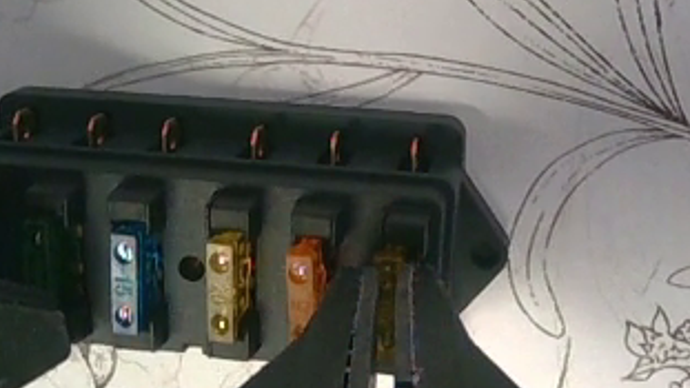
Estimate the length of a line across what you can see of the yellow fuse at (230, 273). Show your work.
Real span ≈ 2.1 cm
Edge pixels: (230, 231), (230, 342)
Span in pixels = 342 - 231 = 111 px
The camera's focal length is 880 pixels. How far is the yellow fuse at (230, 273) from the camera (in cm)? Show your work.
Depth = focal length × real span / span in pixels = 880 × 2.1 / 111 = 16.6 cm
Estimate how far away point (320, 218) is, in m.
0.151
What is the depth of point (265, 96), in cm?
17.6
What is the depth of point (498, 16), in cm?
16.7
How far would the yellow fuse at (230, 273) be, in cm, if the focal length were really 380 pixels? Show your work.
Depth = focal length × real span / span in pixels = 380 × 2.1 / 111 = 7.2 cm
